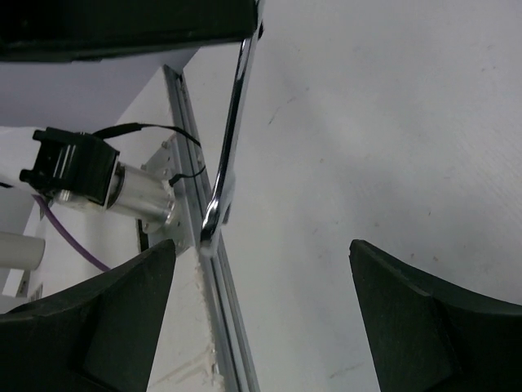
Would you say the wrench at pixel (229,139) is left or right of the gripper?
Left.

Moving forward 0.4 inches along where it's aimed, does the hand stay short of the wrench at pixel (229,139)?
Yep.

